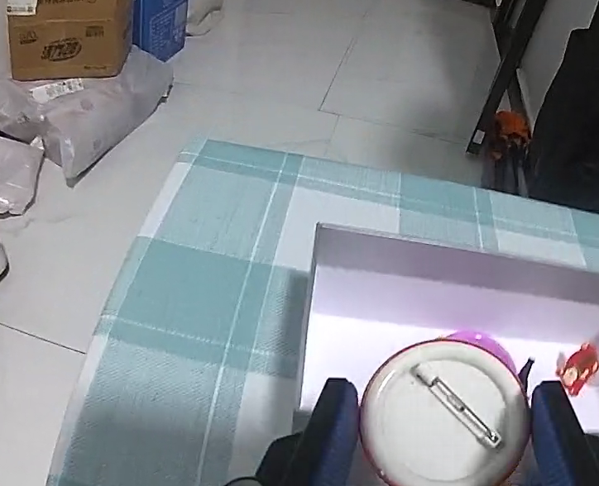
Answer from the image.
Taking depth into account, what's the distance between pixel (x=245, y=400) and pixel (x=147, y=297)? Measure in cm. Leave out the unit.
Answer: 7.9
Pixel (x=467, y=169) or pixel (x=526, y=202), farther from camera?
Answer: pixel (x=467, y=169)
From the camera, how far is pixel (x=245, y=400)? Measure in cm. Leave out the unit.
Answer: 23.1
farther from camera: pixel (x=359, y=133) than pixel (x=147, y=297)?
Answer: Yes.
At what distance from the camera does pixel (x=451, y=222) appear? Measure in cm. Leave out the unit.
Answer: 34.1
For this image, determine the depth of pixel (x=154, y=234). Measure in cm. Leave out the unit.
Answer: 29.9
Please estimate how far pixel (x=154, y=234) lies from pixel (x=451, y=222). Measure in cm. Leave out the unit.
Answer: 19.7
